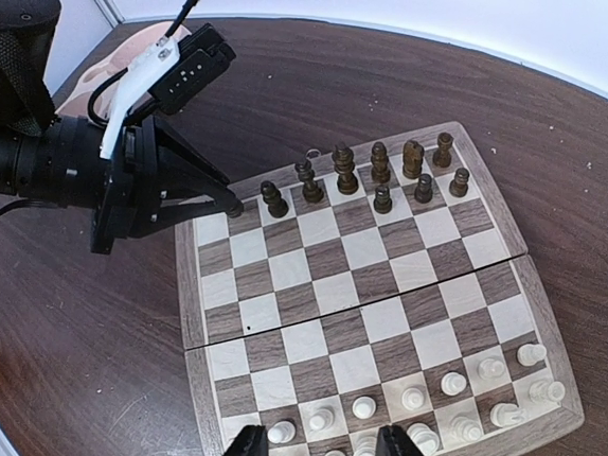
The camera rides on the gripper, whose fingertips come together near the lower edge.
From the fingertips, how far forward (along the gripper axis) is the tiny dark wooden chessman near (443, 154), in inches? Return JSON. -> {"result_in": 9.0}
How big is the gap between the gripper tips and the board near (454, 312), in inches? Return JSON. -> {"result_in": 7.3}
Tell me how the hand must move, in its own frame, to be at the dark pawn near (279, 207). Report lengths in inches. Return JSON. Positive means left and down and forward. -> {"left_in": 1.3, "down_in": -0.1, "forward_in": 8.7}
Does the tiny dark wooden chessman near (443, 154) lie on the left-hand or right-hand side of the gripper? Return JSON. -> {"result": "right"}
